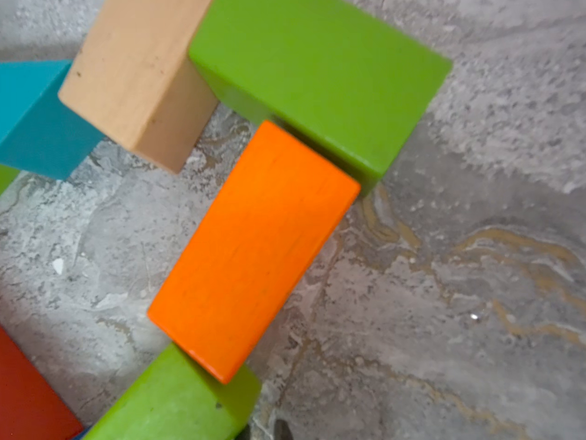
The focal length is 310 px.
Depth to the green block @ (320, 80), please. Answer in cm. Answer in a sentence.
Seen from the camera, the green block @ (320, 80) lies at a depth of 7.7 centimetres.
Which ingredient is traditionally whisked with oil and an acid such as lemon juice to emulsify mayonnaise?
Egg yolk
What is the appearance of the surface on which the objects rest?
The surface is grey and stone-like, with some brownish veins.
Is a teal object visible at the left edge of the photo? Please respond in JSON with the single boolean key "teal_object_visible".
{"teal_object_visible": true}
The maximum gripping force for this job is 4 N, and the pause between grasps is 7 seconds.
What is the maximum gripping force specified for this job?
The maximum gripping force is 4 N.
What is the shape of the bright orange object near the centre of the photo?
A rectangular block
